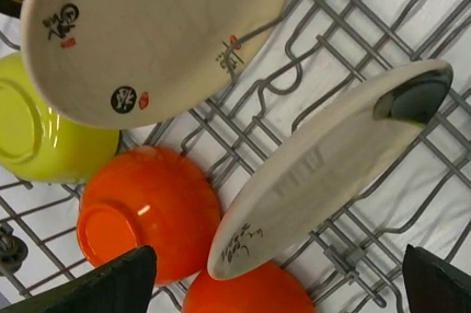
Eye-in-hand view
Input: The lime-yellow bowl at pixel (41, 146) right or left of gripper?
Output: Left.
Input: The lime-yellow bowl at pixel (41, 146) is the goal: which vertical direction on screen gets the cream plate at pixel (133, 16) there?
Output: Down.
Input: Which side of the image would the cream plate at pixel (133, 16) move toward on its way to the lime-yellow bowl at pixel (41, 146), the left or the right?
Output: Left.
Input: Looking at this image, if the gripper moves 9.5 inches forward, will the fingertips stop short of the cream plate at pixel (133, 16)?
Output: No.
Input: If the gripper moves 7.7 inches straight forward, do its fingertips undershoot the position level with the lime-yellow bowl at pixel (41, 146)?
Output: No.
